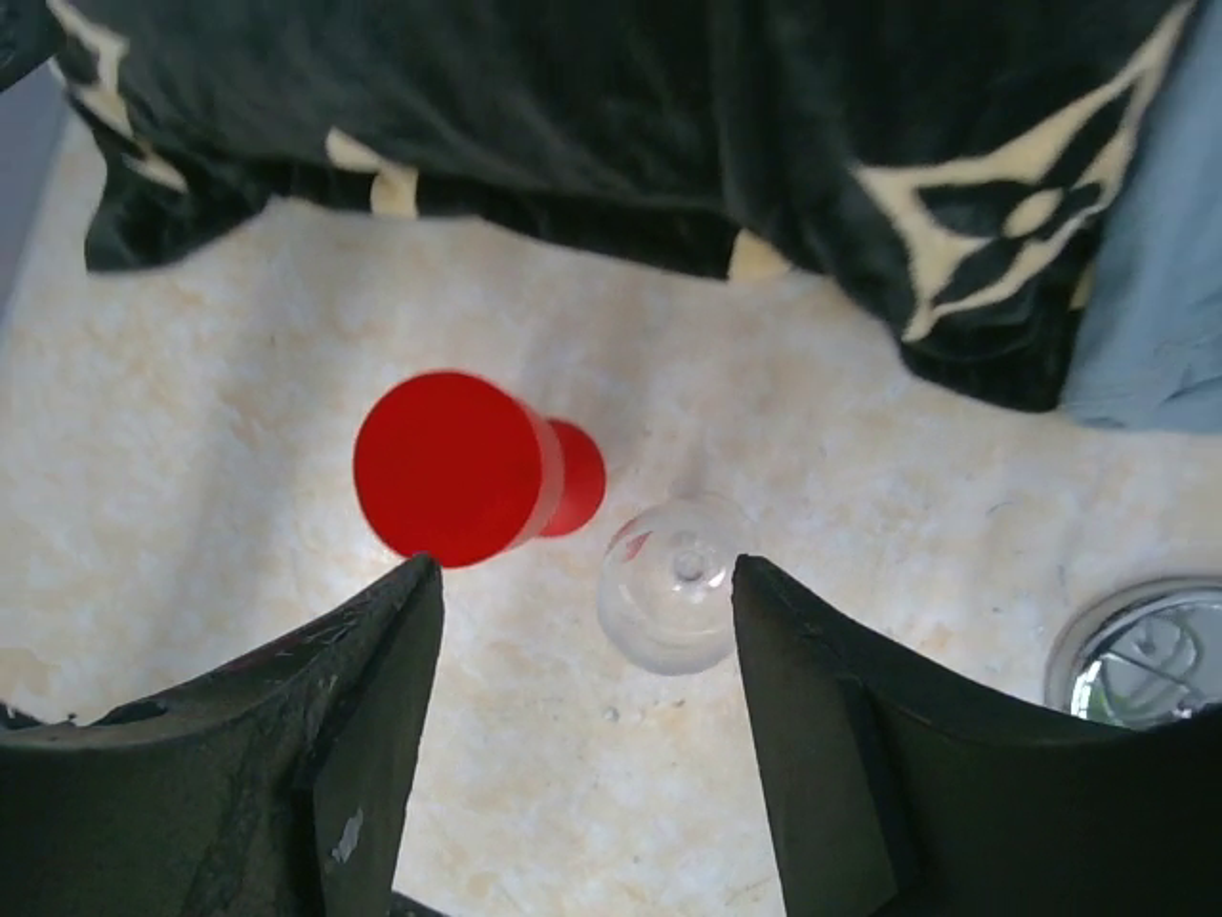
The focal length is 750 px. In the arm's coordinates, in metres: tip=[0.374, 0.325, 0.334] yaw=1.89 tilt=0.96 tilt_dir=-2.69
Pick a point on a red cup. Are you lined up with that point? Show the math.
Red cup: pixel (464, 476)
Going straight down, the gripper lands at: (691, 536)
Error right in the image ≈ -0.083 m
Error up in the image ≈ 0.026 m
Image right, in the arm's axes = (cos(yaw), sin(yaw)) = (cos(1.89), sin(1.89)) = (-0.314, 0.949)
Image up, in the arm's axes = (-sin(yaw), cos(yaw)) = (-0.949, -0.314)
Move = error right × image right + error up × image up = -0.083 × (-0.314, 0.949) + 0.026 × (-0.949, -0.314) = (0.001, -0.087) m
New position = tip + move = (0.374, 0.325) + (0.001, -0.087) = (0.375, 0.238) m
Length of the move = √(0.001² + (-0.087)²) = 0.087 m
Lined up (within 0.02 m)? 0.087 ≥ 0.02, so no
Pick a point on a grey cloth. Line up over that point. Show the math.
Grey cloth: pixel (1148, 354)
Going straight down, the gripper lands at: (691, 536)
Error right in the image ≈ 0.229 m
Error up in the image ≈ 0.094 m
Image right, in the arm's axes = (cos(yaw), sin(yaw)) = (cos(1.89), sin(1.89)) = (-0.314, 0.949)
Image up, in the arm's axes = (-sin(yaw), cos(yaw)) = (-0.949, -0.314)
Move = error right × image right + error up × image up = 0.229 × (-0.314, 0.949) + 0.094 × (-0.949, -0.314) = (-0.161, 0.188) m
New position = tip + move = (0.374, 0.325) + (-0.161, 0.188) = (0.213, 0.513) m
Length of the move = √((-0.161)² + 0.188²) = 0.248 m
Already lined up (within 0.02 m)? 0.248 ≥ 0.02, so no
